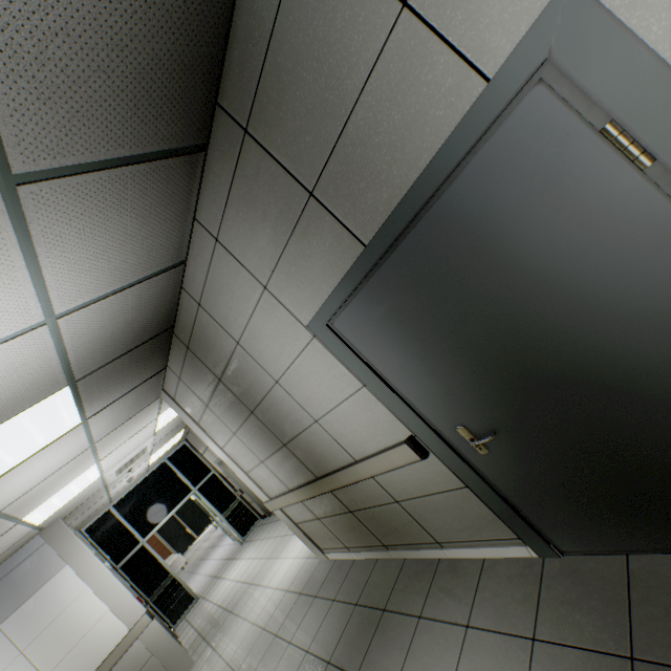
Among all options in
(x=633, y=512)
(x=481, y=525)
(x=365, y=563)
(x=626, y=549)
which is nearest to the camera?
(x=633, y=512)

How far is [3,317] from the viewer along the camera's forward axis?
1758mm

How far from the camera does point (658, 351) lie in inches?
50.0

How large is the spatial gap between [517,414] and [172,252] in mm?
2483

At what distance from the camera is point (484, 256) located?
4.70 feet

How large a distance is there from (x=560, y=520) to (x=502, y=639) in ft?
2.63

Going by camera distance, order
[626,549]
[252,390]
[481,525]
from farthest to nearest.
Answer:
[252,390] → [481,525] → [626,549]

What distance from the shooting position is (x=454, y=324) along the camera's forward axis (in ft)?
5.52

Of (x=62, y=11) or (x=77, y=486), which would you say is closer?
(x=62, y=11)

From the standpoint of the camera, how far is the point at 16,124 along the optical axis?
1185 millimetres

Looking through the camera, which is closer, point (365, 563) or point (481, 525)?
point (481, 525)

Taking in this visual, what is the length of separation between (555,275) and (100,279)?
2466mm

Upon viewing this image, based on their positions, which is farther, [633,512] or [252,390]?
[252,390]

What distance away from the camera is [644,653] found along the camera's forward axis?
4.91 feet

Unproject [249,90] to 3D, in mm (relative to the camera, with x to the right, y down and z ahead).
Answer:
(-425, -1204, 1649)

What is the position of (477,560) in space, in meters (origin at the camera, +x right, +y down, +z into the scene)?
(1.11, 1.75, 2.61)

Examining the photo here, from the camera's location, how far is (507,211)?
1301 millimetres

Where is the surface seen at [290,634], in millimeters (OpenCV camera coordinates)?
(-515, 3461, 3879)

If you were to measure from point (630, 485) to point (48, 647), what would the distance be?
7.61 m

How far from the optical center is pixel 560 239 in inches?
49.4

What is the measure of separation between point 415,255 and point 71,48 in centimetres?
149

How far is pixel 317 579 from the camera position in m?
4.42

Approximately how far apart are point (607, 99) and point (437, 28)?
59 centimetres
